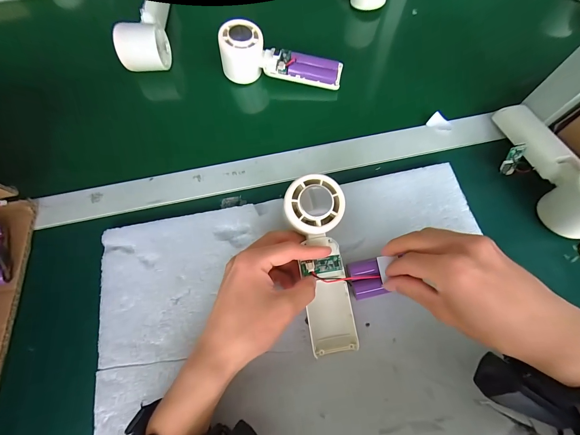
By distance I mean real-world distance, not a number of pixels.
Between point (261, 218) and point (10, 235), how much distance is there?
0.285m

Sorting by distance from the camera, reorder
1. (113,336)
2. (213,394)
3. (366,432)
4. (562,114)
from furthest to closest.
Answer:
(562,114) > (113,336) > (366,432) > (213,394)

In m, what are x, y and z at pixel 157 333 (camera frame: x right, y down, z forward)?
(-0.130, 0.113, 0.268)

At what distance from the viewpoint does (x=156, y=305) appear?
0.910 feet

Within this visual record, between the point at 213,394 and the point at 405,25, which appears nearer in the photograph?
the point at 213,394

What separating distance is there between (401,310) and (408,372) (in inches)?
2.14

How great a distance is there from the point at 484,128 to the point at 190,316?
408 mm

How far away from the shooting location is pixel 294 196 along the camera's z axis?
25.3cm

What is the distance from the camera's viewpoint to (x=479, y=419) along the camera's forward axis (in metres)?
0.240

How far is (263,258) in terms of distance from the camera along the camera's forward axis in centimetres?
22.8

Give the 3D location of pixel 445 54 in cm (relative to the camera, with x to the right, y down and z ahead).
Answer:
(28.5, -29.8, 50.4)

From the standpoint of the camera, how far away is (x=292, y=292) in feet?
0.757

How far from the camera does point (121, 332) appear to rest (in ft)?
0.884

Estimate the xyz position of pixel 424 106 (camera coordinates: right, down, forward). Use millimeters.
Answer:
(268, -221, 548)

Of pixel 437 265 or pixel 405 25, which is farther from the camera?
pixel 405 25

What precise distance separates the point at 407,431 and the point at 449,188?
0.243 m

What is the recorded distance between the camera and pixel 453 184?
12.36 inches

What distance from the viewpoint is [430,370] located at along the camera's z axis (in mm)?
250

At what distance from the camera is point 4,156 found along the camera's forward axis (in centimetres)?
70.2

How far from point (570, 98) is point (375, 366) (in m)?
0.351

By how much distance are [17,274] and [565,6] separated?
858 mm

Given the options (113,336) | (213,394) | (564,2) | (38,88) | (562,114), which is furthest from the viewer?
(38,88)
